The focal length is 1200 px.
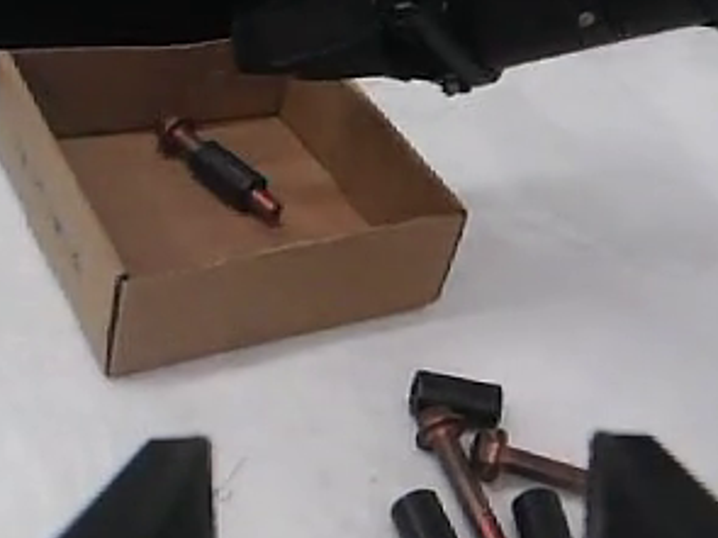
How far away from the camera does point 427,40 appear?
413 millimetres

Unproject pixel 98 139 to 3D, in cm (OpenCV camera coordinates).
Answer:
(-11.6, -5.8, 53.8)

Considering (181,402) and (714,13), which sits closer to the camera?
(714,13)

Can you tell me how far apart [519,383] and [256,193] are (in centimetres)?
13.6

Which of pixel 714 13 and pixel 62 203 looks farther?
pixel 62 203

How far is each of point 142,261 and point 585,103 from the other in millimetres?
301

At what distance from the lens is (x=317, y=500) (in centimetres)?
41.9

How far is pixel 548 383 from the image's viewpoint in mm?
490

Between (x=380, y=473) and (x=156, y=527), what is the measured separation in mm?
342

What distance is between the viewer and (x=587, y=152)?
0.63m

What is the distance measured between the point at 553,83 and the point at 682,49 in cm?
12.2

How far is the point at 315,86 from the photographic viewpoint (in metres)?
0.55

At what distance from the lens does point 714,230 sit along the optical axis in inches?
23.77

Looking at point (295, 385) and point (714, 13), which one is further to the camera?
point (295, 385)

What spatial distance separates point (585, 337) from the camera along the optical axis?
0.52 metres

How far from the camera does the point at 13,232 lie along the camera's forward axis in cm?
48.6

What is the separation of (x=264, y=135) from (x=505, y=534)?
0.764 ft

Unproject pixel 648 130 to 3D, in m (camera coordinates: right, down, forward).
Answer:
(0.162, -0.078, 0.667)

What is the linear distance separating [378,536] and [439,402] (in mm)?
61

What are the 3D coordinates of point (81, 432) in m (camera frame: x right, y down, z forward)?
(-0.095, 0.055, 0.418)

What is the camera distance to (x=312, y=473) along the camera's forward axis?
0.43 meters
